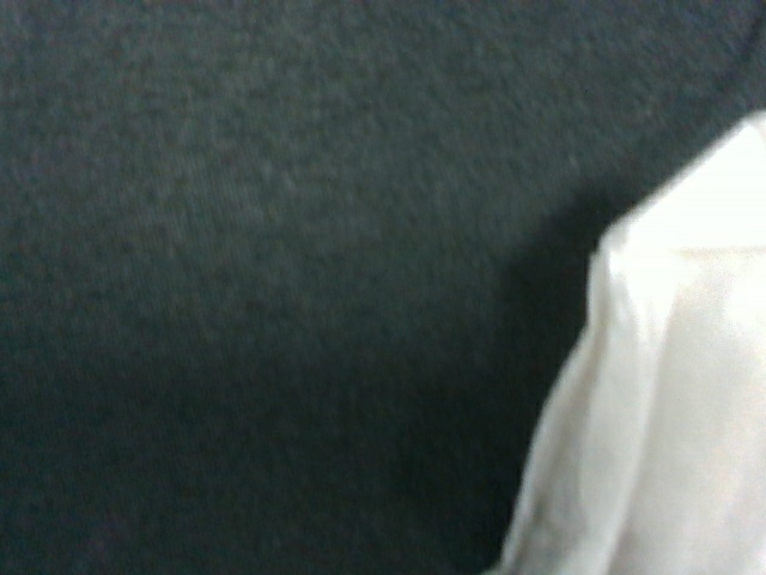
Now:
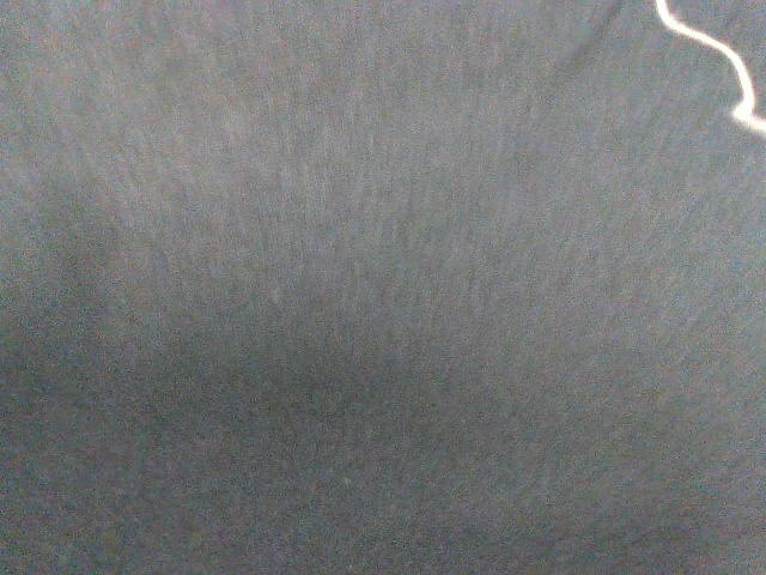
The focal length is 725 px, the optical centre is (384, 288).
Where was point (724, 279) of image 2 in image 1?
out of view
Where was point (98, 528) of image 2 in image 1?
out of view
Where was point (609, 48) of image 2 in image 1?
out of view
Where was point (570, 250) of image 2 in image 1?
out of view
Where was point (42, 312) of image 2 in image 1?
out of view
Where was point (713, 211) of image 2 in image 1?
out of view
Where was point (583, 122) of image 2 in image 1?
out of view
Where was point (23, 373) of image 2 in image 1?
out of view
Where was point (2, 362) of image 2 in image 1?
out of view
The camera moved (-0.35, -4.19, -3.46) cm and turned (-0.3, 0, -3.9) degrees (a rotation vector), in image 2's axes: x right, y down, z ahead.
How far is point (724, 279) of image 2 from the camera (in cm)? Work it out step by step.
Match in image 1: out of view, so can't triangulate
Depth ≈ 11.7 cm
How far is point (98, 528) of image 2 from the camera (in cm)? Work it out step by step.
Match in image 1: out of view, so can't triangulate
Depth ≈ 12.0 cm
